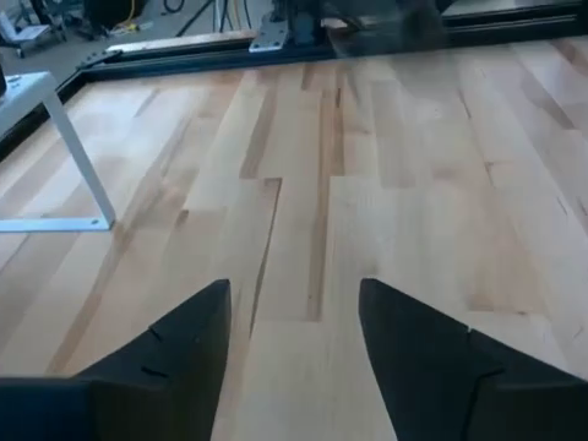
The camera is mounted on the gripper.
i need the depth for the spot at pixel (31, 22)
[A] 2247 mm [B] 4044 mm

[B] 4044 mm

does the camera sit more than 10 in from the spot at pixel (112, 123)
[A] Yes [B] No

[A] Yes

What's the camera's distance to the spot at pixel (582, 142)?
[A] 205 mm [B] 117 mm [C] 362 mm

[C] 362 mm

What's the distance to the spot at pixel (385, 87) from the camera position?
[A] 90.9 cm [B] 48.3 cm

[B] 48.3 cm

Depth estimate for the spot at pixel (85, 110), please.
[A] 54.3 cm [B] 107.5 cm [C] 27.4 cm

[A] 54.3 cm

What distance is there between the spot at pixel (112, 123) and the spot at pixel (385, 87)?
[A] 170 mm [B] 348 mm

[B] 348 mm

